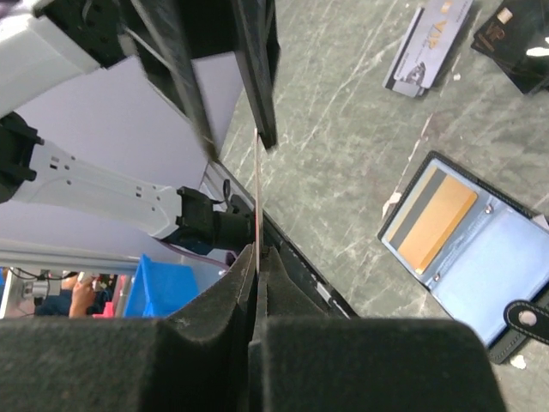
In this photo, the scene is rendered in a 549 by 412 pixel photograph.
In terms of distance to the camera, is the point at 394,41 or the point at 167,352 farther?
the point at 394,41

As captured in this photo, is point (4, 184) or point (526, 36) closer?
point (526, 36)

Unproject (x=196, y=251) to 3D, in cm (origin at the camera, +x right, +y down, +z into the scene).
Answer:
(-12.0, 6.9, 57.2)

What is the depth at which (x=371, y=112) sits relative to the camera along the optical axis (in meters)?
0.437

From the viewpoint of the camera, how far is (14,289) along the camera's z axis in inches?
36.82

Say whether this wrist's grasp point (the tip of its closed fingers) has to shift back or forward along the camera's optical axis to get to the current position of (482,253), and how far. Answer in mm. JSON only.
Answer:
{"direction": "forward", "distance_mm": 138}

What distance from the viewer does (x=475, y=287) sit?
0.939ft

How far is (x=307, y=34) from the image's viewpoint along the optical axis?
23.28 inches

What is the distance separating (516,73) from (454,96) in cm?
5.9

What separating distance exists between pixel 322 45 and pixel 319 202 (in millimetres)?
241

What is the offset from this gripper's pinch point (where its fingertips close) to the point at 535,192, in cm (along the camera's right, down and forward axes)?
(19.8, -2.8, 12.2)

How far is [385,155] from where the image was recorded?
0.406 m

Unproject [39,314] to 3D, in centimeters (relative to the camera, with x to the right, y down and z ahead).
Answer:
(-64.1, 29.5, 100.7)

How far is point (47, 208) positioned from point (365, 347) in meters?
0.901

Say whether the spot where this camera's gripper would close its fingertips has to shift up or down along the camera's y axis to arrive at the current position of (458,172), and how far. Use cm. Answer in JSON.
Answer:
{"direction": "up", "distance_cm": 4.6}

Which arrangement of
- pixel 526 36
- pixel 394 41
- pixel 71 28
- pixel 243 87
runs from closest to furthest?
pixel 71 28, pixel 526 36, pixel 394 41, pixel 243 87

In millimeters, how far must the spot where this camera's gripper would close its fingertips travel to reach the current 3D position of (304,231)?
365

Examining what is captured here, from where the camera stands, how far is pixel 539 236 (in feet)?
0.836

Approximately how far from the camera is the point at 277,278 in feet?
0.337

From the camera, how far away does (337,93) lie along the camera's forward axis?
0.499 metres

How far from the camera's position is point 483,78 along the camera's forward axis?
1.053 ft

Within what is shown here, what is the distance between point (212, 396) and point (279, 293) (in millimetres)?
38

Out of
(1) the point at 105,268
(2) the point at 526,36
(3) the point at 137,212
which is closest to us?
(2) the point at 526,36

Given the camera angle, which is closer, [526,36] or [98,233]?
[526,36]

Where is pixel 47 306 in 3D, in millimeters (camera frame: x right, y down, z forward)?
(-633, 281, 1032)

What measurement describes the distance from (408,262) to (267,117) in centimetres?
25.2

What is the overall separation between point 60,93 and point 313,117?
482 millimetres
